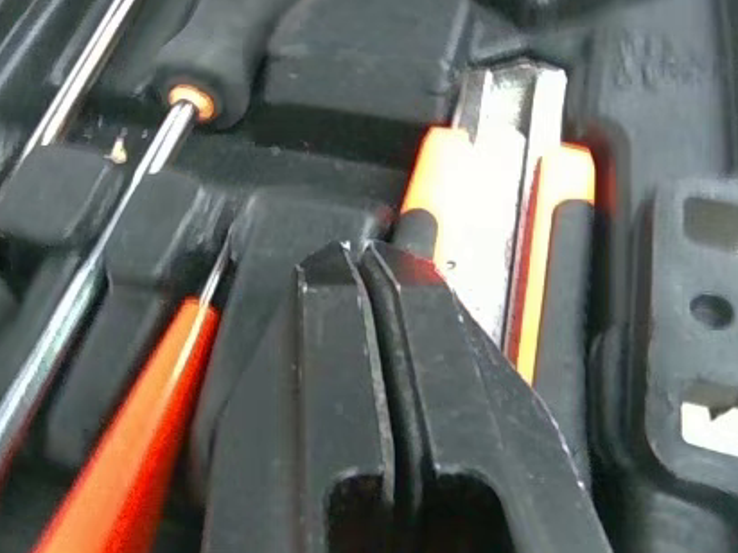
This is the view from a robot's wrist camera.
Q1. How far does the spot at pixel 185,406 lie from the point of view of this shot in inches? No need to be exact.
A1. 4 inches

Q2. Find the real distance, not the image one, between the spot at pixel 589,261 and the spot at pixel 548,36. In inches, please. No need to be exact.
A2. 2 inches

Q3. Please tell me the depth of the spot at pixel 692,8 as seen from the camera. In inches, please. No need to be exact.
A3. 5 inches

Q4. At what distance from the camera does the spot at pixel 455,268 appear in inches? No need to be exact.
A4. 4 inches

